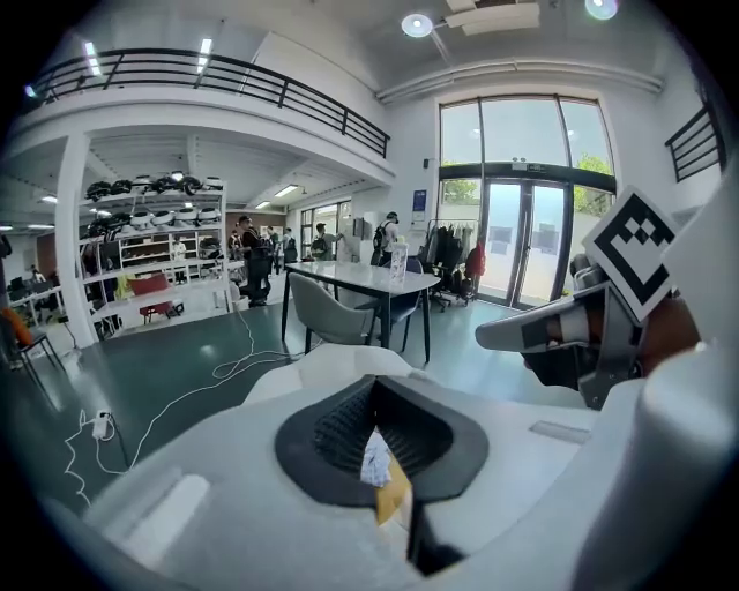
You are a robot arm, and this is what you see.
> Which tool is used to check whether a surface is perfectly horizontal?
A spirit level
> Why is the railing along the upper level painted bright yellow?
It is not yellow; it is black.
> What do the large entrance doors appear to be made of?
Glass with dark frames
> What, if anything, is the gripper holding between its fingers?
Nothing that can be clearly seen
> does the camera sit more than 6m from the surface at x=239, y=274
No.
> Estimate the real-world distance between the grey chair @ x=335, y=312 and the surface at x=325, y=246. Roughly is fine.
About 2.9m.
> Which lies at a shorter distance from the camera: the surface at x=446, y=364 or the grey chair @ x=335, y=312?
The grey chair @ x=335, y=312.
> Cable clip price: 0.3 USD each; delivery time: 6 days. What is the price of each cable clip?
Each cable clip costs 0.3 USD.
> Distance of the surface at x=487, y=174 from the lens? Roughly is fine.
About 2.5m.
